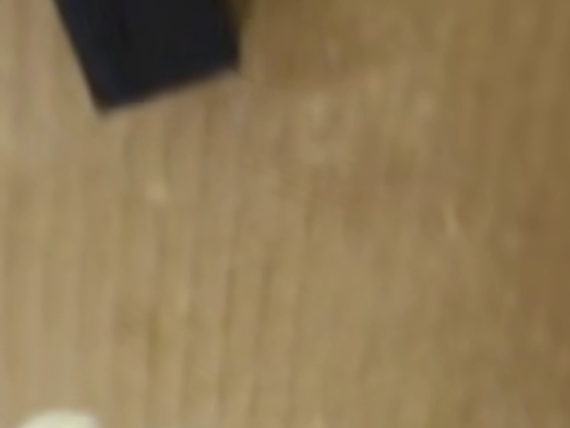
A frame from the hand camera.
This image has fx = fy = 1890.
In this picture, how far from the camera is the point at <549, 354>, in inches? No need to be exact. 8 in
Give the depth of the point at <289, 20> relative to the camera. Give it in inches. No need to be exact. 7 in
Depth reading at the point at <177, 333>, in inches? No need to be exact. 8 in
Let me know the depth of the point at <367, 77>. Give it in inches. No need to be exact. 7 in
